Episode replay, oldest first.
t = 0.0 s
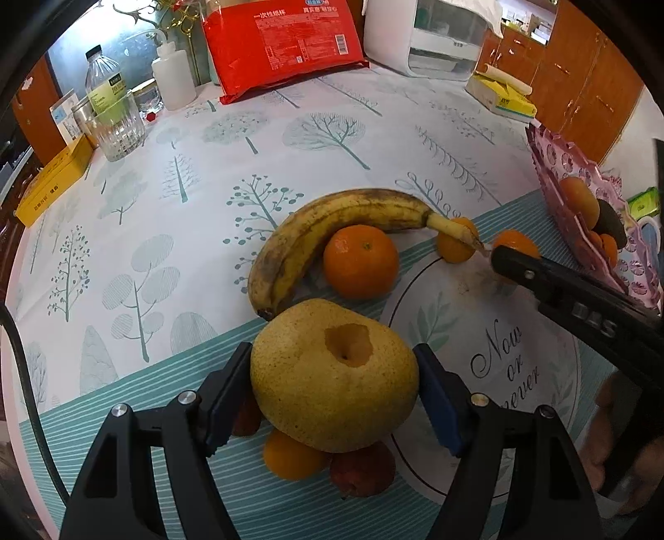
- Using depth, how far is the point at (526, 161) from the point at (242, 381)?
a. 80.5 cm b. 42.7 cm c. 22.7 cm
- b
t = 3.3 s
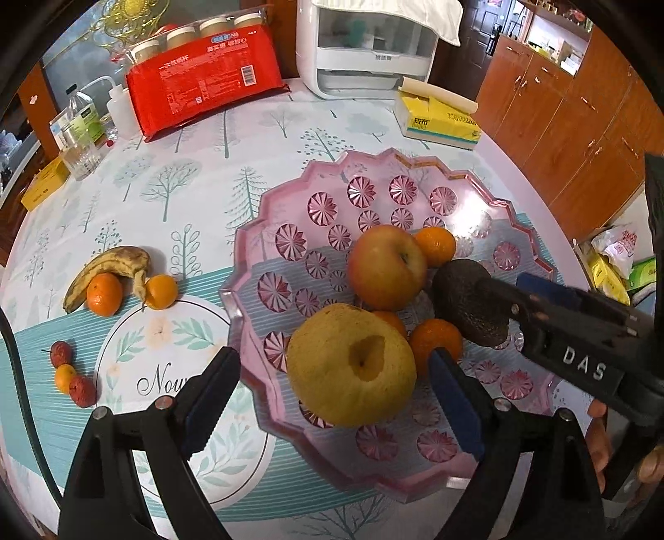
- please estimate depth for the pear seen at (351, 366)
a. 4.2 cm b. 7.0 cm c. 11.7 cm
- c
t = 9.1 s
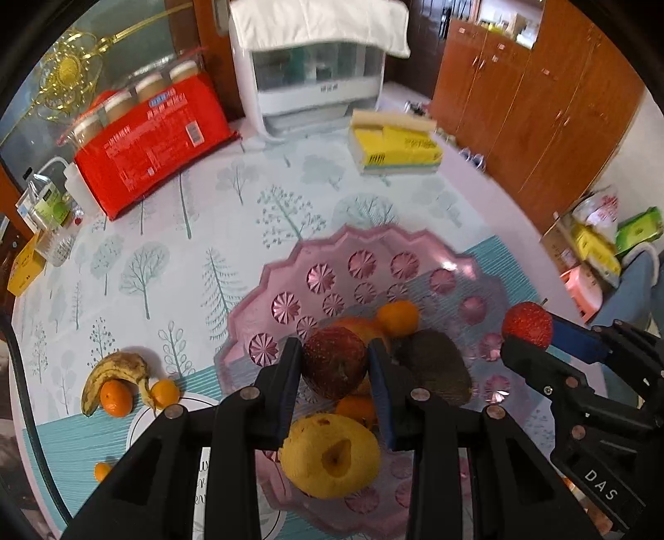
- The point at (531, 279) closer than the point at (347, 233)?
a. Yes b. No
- b
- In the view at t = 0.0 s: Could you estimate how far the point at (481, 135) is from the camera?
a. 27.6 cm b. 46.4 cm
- a
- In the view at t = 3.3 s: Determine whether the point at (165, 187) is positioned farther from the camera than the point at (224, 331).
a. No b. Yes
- b
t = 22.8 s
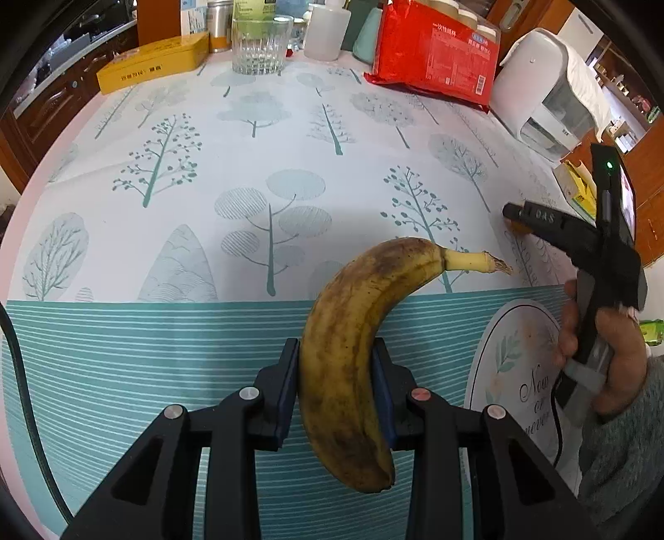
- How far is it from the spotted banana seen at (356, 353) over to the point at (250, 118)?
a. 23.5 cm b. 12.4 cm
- a
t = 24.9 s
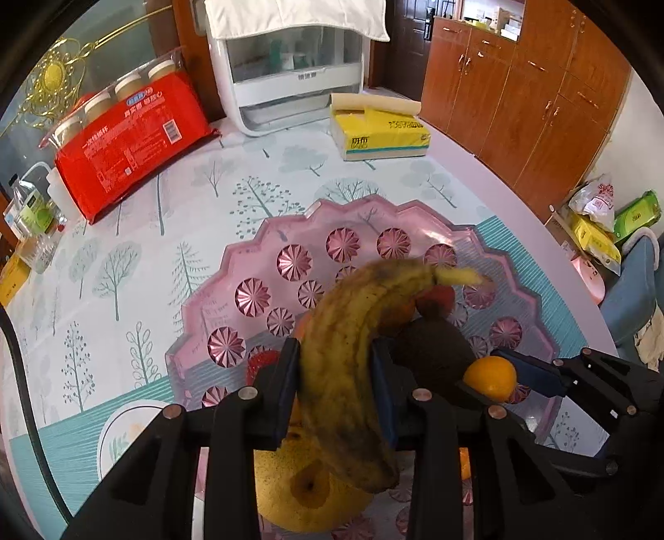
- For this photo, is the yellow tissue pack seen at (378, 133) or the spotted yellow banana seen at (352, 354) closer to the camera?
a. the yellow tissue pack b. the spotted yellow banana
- b
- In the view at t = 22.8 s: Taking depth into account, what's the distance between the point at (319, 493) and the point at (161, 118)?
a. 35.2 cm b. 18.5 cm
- a
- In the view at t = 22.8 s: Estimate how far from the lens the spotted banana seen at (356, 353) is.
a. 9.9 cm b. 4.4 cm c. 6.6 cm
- a
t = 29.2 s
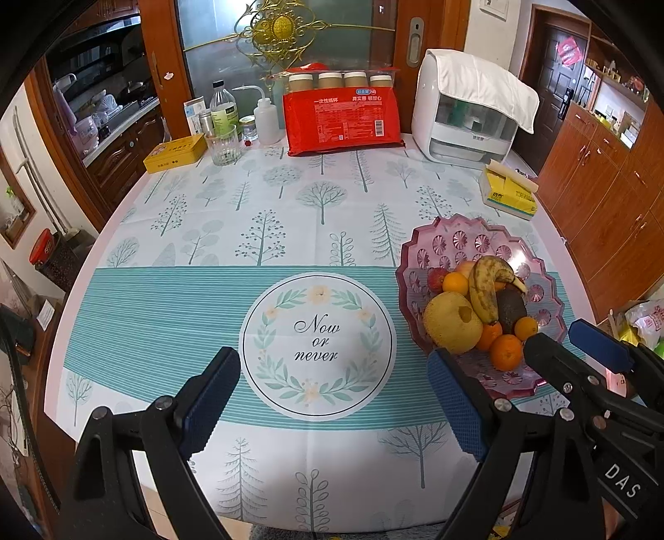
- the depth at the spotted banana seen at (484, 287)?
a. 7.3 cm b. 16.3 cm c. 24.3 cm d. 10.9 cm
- c
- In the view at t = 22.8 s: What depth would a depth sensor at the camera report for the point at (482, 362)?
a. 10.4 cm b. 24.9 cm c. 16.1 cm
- c
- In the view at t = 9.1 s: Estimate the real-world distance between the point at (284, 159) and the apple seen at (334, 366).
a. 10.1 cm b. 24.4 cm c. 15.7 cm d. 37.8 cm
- d
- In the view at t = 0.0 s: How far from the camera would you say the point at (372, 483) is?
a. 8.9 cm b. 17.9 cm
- a
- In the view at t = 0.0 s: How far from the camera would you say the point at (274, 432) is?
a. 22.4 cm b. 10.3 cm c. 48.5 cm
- b
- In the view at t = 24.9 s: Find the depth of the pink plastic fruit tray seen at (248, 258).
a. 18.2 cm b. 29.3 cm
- a
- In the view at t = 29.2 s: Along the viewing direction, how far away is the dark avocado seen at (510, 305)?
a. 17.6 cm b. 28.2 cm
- b
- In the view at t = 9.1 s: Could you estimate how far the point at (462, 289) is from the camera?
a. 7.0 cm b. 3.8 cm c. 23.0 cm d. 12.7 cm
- c
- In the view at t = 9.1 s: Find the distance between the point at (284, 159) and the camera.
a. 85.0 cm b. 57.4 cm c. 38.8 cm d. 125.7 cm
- c
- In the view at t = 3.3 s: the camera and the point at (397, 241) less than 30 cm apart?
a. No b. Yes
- b
